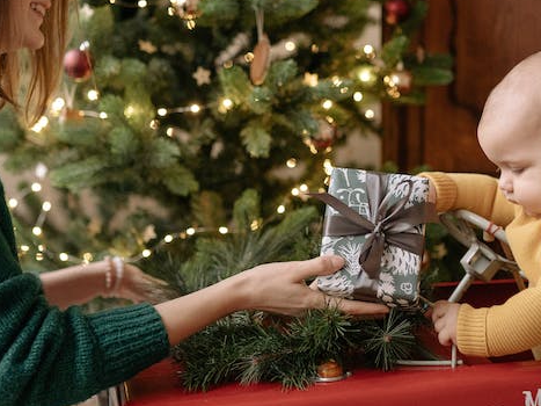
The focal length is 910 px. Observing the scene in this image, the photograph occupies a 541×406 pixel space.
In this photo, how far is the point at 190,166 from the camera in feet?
6.97

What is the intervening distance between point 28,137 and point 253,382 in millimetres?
1093

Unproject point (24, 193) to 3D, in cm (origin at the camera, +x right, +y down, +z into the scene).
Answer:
(-59, -2, 222)

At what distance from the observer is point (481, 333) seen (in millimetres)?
1157

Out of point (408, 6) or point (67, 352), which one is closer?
point (67, 352)

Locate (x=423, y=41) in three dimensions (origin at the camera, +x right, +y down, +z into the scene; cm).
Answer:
(41, -44, 245)

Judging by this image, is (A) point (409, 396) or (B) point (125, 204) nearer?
(A) point (409, 396)

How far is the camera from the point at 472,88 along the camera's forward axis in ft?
8.01

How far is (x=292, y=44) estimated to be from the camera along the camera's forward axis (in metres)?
2.05

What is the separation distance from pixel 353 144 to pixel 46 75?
1.63 metres

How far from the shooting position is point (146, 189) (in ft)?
6.78

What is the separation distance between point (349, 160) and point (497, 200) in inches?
44.6

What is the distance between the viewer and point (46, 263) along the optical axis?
2.04 m

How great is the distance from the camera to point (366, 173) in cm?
120

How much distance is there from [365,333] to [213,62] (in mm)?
1108

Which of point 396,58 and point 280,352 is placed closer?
point 280,352

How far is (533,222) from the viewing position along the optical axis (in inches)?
49.4

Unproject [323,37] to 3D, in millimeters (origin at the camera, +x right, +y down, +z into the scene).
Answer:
(124, -384, 2116)

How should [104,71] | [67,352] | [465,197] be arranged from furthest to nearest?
1. [104,71]
2. [465,197]
3. [67,352]

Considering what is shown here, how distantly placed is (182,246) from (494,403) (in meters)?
1.09

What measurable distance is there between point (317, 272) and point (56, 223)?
1.43 m

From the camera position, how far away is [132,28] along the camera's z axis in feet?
6.73

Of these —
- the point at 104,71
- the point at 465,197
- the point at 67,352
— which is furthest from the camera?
the point at 104,71
